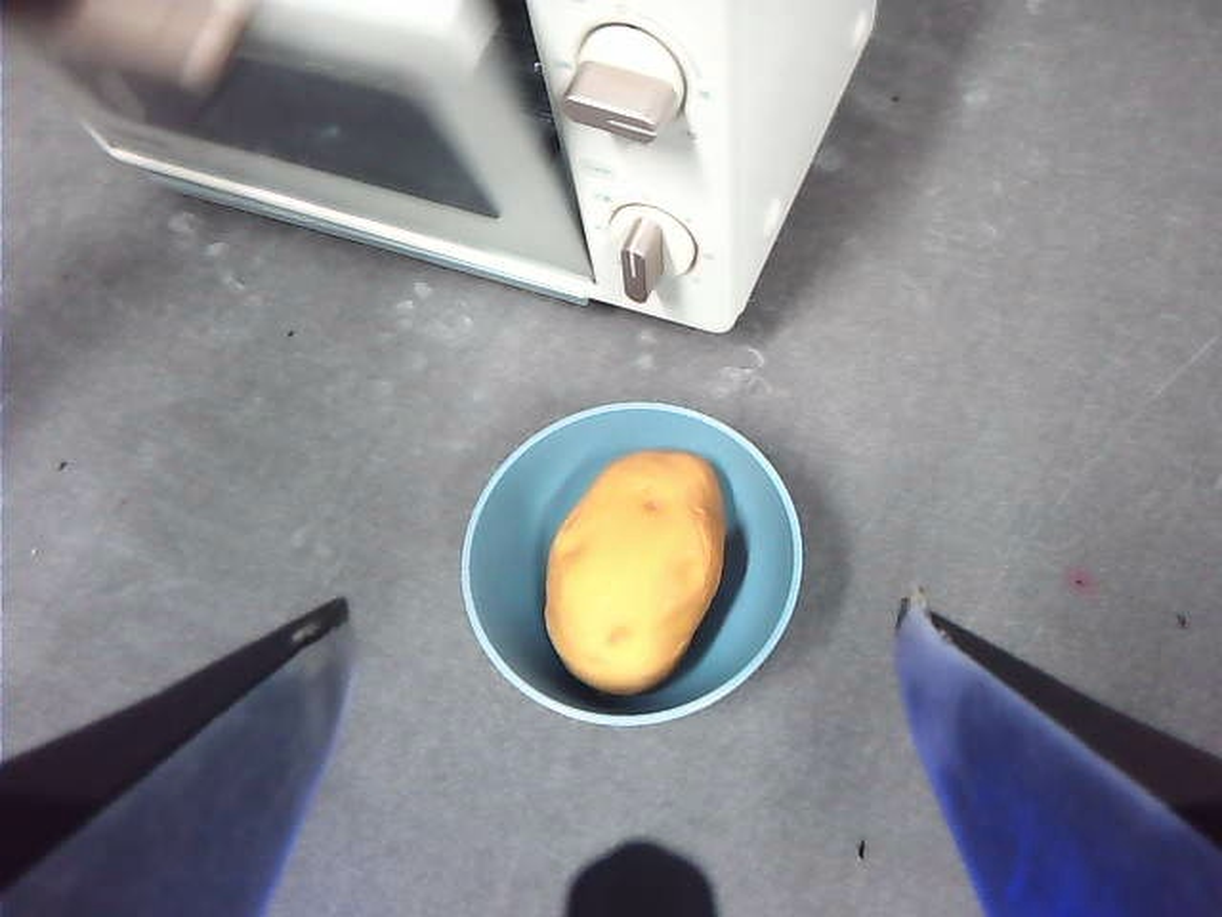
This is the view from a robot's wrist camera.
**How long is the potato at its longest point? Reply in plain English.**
Estimated 9.2 cm.

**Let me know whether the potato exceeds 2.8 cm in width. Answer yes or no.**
yes

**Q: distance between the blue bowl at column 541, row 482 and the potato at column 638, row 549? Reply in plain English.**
roughly 6.0 cm

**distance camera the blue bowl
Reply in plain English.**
That's 34.4 cm.

